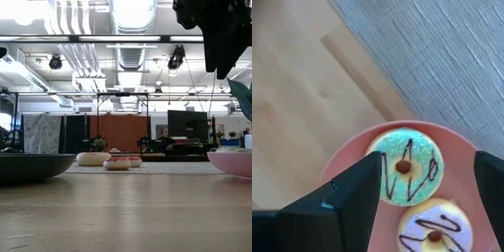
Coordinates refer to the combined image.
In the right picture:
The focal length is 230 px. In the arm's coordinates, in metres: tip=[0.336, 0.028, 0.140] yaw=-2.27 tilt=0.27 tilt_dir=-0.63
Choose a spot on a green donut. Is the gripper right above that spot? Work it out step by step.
Green donut: at (404, 167)
Where the gripper would land: (425, 135)
Error right in the image ≈ -0.019 m
Error up in the image ≈ -0.033 m
Image right, in the arm's axes = (cos(yaw), sin(yaw)) = (cos(-2.27), sin(-2.27)) = (-0.644, -0.765)
Image up, in the arm's axes = (-sin(yaw), cos(yaw)) = (0.765, -0.644)
Move = error right × image right + error up × image up = -0.019 × (-0.644, -0.765) + (-0.033) × (0.765, -0.644) = (-0.013, 0.036) m
Goal = tip + move = (0.336, 0.028) + (-0.013, 0.036) = (0.323, 0.064) m
Distance to move = √((-0.013)² + 0.036²) = 0.038 m
Lined up (within 0.02 m)? 0.038 ≥ 0.02, so no
